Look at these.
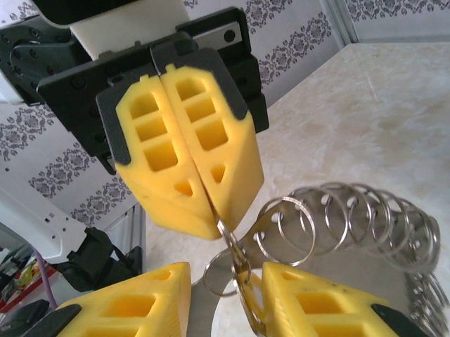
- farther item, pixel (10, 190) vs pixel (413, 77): pixel (413, 77)
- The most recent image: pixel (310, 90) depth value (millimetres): 672
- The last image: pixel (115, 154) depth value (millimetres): 98
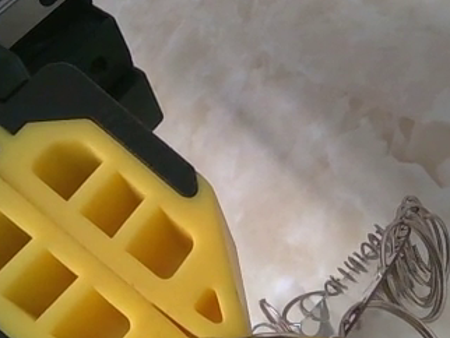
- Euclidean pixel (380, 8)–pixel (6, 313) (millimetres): 272
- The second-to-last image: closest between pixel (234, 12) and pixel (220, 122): pixel (220, 122)
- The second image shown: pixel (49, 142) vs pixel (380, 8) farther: pixel (380, 8)
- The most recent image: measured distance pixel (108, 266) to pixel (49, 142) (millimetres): 28
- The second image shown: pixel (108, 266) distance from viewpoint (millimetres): 104
